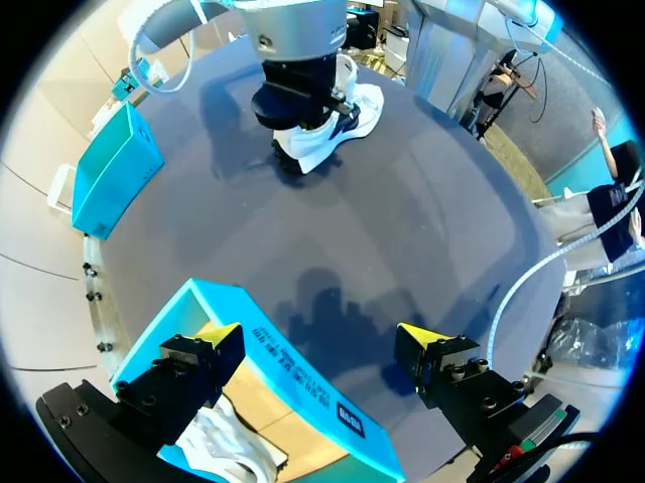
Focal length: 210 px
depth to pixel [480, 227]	34.2 cm
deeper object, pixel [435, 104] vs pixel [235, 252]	pixel [435, 104]
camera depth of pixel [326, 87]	20.9 cm
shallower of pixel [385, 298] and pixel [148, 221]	pixel [385, 298]
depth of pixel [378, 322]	31.4 cm
